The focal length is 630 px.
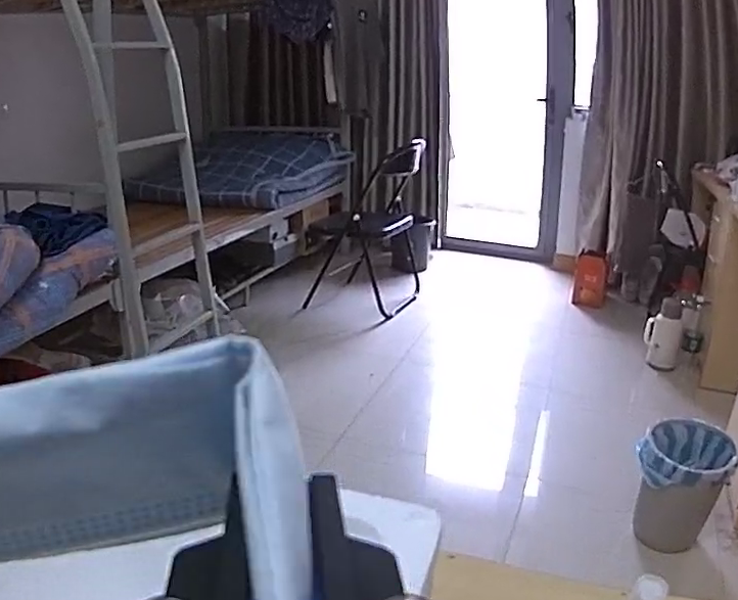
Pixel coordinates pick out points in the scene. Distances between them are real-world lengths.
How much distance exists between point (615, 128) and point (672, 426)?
2053 millimetres

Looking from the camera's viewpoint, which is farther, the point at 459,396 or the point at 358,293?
the point at 358,293

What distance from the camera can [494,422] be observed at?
6.534 feet

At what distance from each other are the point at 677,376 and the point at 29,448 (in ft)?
8.458

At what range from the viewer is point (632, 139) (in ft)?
9.797

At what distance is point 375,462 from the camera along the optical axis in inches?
69.84

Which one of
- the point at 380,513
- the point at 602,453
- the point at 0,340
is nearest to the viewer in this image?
the point at 380,513

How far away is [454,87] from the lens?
349.6cm

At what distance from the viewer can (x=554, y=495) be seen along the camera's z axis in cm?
163.2

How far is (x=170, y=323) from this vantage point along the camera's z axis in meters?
2.183

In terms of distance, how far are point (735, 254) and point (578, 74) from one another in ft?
5.332

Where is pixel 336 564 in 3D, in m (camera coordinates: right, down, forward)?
(-0.004, 0.037, 0.082)

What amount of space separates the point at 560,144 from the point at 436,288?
3.770ft

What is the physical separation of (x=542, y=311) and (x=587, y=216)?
73.0 centimetres

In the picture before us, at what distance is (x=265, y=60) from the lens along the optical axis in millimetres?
3650

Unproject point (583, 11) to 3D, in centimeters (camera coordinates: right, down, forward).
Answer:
(123.4, -159.4, 309.5)

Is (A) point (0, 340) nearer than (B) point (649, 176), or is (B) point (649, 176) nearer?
(A) point (0, 340)

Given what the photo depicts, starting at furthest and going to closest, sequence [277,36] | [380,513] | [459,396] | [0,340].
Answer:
1. [277,36]
2. [459,396]
3. [0,340]
4. [380,513]

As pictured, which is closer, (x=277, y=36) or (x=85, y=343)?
(x=85, y=343)

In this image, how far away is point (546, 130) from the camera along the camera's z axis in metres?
3.386

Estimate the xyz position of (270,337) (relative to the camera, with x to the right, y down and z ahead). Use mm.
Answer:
(-400, 154, 2528)

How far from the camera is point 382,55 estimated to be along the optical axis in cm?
336.5

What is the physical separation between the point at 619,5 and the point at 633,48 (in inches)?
9.41
